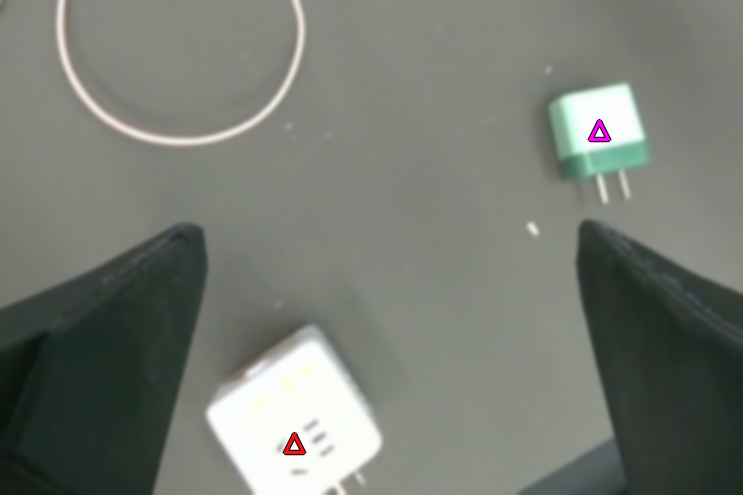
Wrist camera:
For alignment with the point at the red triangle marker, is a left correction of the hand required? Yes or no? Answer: yes
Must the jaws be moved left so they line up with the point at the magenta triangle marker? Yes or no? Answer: no
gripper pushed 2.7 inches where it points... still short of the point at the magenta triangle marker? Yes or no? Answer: yes
